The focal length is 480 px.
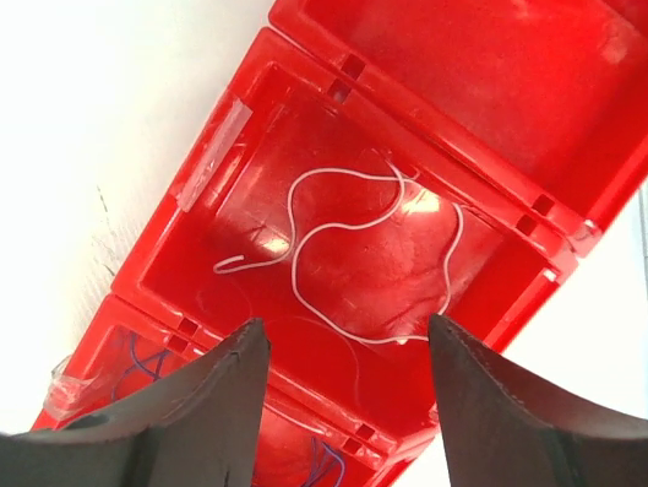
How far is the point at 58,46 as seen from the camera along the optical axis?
9.84 inches

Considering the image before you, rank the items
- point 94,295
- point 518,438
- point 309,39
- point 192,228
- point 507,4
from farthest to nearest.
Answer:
1. point 94,295
2. point 507,4
3. point 192,228
4. point 309,39
5. point 518,438

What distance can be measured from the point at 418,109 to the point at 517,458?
13.5 cm

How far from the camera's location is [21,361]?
0.954 feet

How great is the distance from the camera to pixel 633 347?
27.4 centimetres

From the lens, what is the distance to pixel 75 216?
269 mm

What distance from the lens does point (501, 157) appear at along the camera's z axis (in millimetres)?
179

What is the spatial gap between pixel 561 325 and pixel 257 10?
0.238 meters

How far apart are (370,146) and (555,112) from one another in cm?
9.8

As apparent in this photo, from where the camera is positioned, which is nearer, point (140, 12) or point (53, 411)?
point (53, 411)

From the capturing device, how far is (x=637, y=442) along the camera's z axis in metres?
0.039

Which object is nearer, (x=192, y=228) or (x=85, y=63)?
(x=192, y=228)

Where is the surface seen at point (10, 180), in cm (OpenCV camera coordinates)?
(-16.8, -3.3, 26.6)

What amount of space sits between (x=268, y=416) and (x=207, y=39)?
0.211 meters

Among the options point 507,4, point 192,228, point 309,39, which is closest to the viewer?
point 309,39

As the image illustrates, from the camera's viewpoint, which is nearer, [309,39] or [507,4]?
[309,39]

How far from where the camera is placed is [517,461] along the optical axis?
68 mm

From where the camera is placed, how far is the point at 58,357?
0.949 feet

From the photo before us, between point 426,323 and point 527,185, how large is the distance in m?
0.115

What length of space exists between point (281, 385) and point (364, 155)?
0.403 ft

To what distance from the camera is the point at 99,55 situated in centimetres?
25.0

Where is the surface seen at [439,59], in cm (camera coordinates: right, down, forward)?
(5.8, -9.2, 24.1)

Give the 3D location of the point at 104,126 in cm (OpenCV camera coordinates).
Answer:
(-11.4, -6.0, 25.7)
